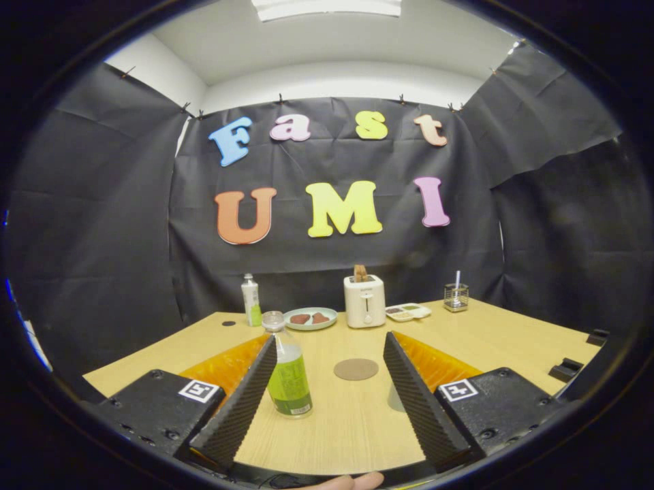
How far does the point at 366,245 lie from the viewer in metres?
0.98

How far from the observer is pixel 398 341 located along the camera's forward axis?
12.5 centimetres

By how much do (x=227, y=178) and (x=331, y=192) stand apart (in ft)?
1.82

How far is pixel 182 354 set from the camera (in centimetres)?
41.1

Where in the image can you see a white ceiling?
(327, 47)

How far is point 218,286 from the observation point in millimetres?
930

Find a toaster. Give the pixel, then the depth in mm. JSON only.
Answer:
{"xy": [364, 301], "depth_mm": 648}

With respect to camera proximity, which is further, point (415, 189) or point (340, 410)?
point (415, 189)

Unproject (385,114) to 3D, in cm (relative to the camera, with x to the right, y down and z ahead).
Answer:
(35.7, -93.5, 109.5)

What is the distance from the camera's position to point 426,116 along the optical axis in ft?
3.55

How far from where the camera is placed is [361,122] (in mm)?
1076

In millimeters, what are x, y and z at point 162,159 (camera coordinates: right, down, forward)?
(-891, -534, 836)

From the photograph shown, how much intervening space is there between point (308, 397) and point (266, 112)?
59.22 inches

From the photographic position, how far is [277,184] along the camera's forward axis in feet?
3.36

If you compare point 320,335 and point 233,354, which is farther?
point 320,335

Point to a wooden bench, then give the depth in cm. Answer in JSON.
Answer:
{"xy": [504, 341], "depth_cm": 34.1}

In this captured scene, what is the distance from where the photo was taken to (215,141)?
1037 millimetres

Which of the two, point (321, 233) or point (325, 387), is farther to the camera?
point (321, 233)

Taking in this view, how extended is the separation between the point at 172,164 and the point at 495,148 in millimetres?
1839

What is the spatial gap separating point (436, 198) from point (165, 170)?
1.45 metres
